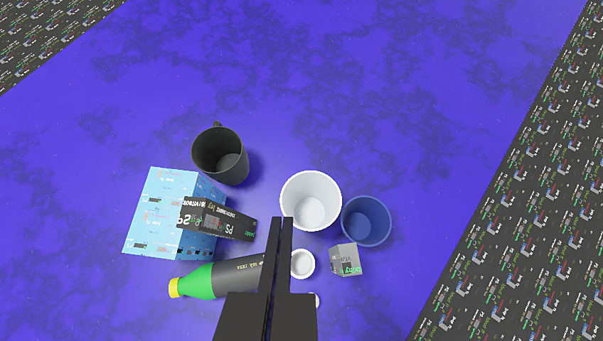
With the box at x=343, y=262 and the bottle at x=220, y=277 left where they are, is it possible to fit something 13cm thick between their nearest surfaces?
No
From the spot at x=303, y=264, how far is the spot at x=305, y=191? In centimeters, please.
13cm
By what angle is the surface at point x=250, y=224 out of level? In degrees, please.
76 deg
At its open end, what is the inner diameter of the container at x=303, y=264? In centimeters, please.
4cm
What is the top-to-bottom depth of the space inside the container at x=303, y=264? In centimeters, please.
4cm
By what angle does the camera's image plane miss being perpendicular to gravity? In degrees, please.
19 deg
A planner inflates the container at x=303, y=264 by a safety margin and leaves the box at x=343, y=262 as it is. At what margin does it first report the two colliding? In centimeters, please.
3cm
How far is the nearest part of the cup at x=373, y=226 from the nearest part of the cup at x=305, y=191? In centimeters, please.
1cm
